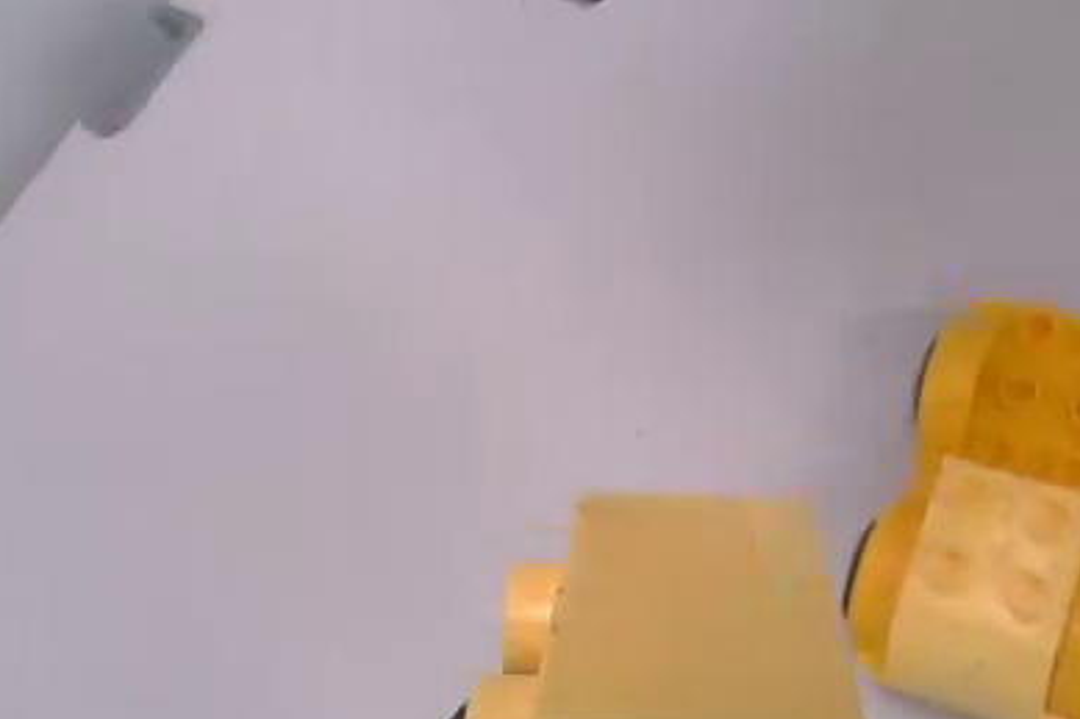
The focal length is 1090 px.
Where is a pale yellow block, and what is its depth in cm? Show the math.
Position in the image: (998, 553)
Edges: (958, 708), (1021, 478)
Size in pixels = √((1021 − 958)² + (708 − 478)²) = 238 px
True size ≈ 4.9 cm
Distance = focal length × true size ÷ size in pixels = 1090 × 4.9 ÷ 238 = 22.4 cm
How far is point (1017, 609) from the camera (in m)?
0.210
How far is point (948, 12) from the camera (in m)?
0.322
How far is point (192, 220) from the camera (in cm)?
40.5
